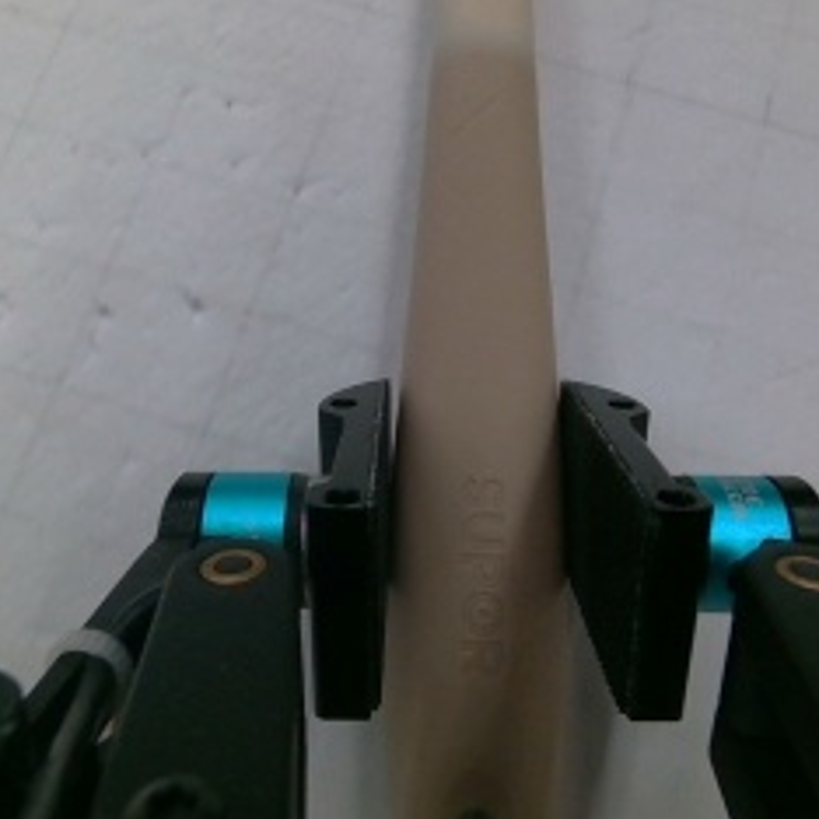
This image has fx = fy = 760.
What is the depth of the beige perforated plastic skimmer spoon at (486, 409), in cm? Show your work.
Physical span ~ 1.8 cm
Opposite edges: (404, 409), (554, 409)
Apparent span = 554 - 404 = 150 px
Depth = focal length * physical span / apparent span = 760 * 1.8 / 150 = 9.1 cm
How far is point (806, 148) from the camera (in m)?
0.129
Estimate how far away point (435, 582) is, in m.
0.085
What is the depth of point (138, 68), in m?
0.129
